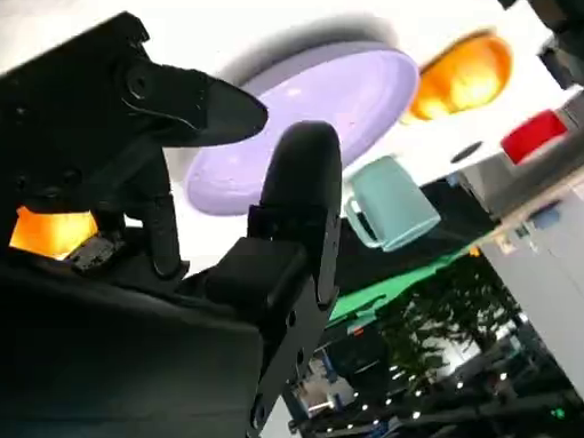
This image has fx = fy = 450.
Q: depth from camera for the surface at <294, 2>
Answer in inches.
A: 9.4
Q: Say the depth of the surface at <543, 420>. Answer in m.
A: 3.619
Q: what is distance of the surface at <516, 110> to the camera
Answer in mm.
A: 649
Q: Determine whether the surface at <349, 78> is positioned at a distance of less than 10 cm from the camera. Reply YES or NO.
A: NO
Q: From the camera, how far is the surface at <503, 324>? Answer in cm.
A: 378.0
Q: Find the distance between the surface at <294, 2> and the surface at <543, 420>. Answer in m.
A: 4.292
